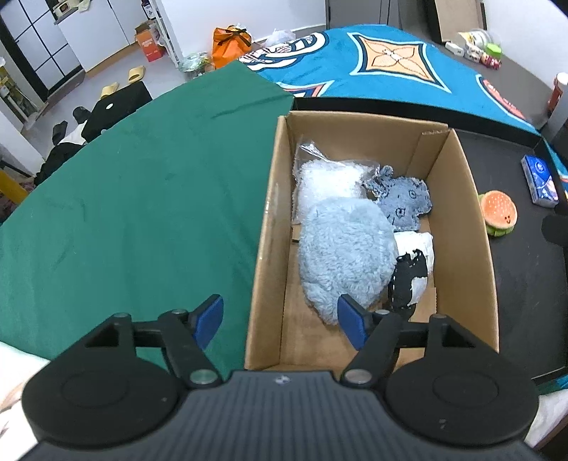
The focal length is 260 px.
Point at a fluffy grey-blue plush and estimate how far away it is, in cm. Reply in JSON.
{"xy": [348, 251], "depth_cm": 17.0}
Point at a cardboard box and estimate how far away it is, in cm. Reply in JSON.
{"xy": [287, 337], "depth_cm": 21.7}
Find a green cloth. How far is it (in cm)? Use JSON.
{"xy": [148, 223], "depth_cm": 31.2}
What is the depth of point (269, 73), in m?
0.41
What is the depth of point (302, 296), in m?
0.23
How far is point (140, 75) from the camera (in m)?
1.35
